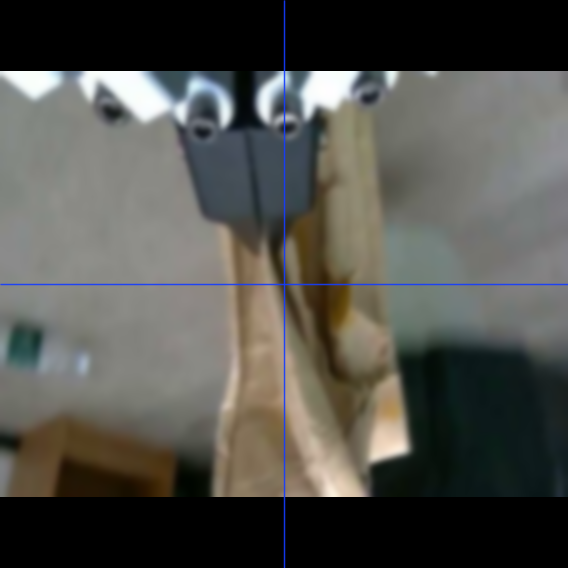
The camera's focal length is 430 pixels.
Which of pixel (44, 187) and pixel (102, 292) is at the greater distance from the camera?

pixel (102, 292)

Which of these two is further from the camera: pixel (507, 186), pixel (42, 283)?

pixel (42, 283)

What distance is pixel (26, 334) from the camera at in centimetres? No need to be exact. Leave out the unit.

85

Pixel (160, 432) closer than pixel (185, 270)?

no

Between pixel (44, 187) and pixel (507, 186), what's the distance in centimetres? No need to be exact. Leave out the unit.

61

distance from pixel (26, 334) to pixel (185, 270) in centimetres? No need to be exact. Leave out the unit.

38

